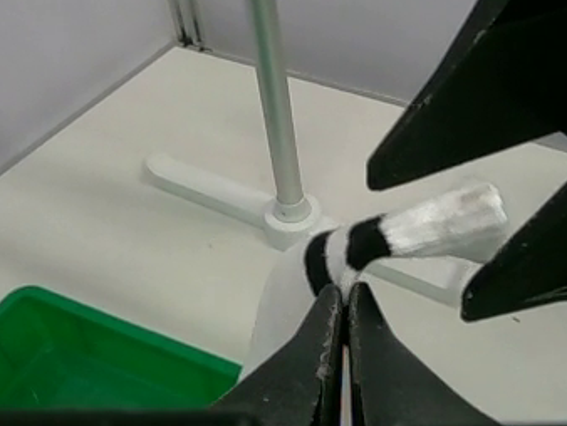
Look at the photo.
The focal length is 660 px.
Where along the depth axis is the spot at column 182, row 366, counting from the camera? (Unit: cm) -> approx. 48.9 centimetres
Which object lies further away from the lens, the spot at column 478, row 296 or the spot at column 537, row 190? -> the spot at column 537, row 190
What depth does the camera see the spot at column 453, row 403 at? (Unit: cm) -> approx. 8.2 centimetres
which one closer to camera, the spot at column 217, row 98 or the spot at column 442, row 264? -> the spot at column 442, row 264
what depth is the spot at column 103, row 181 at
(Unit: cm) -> approx. 73.6 centimetres
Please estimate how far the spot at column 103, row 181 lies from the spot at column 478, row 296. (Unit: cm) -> approx. 62.4 centimetres
